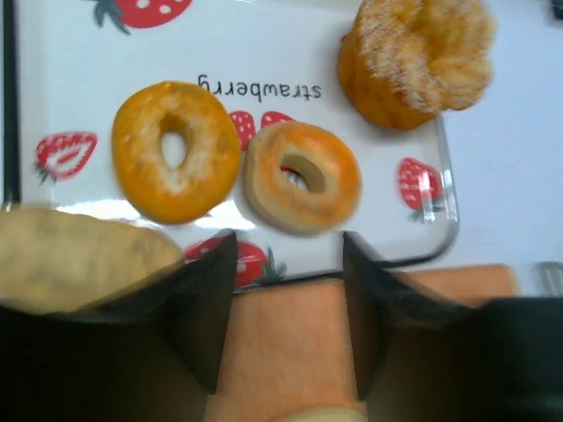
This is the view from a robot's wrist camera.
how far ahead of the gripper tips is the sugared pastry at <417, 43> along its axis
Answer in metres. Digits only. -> 0.194
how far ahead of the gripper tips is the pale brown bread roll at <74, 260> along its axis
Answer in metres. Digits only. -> 0.024
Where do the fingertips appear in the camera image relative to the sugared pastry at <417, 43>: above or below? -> below
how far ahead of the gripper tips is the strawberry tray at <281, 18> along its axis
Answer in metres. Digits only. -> 0.254
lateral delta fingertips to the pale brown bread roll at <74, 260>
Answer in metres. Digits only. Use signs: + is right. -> -0.124
